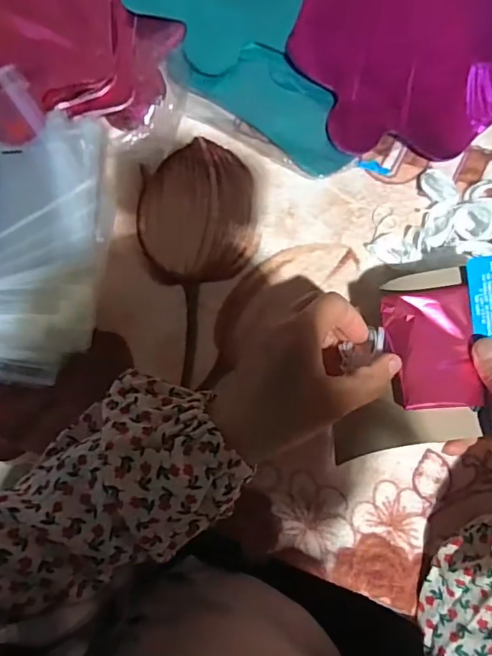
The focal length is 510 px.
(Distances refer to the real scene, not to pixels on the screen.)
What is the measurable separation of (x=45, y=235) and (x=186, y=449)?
0.201 m

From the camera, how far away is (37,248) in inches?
14.99

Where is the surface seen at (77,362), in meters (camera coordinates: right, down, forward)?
(-0.126, 0.029, 0.387)

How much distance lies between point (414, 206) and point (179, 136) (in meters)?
0.201

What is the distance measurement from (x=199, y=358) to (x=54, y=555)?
0.556 feet

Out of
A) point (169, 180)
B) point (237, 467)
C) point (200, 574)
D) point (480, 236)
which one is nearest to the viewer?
point (237, 467)

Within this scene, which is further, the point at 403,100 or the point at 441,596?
the point at 403,100

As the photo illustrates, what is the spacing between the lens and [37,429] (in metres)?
0.381

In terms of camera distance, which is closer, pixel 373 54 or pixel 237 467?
pixel 237 467

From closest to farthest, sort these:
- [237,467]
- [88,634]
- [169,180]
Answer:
[237,467] < [88,634] < [169,180]

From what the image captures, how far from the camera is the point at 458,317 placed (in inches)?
13.13

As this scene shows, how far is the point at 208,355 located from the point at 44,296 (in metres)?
0.123

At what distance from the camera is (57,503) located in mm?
283

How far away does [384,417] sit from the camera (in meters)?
0.322

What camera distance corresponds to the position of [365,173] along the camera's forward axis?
1.410ft

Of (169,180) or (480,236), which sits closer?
(480,236)

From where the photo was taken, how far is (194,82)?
1.480ft

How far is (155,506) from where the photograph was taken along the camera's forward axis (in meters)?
0.274

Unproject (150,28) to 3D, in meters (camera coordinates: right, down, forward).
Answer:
(-0.078, -0.242, 0.461)

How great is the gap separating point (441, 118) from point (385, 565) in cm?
35.0

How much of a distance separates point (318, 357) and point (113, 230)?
0.213m

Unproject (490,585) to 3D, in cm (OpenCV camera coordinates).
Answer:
(14.6, 15.4, 27.8)

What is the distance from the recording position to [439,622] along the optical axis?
1.003 ft
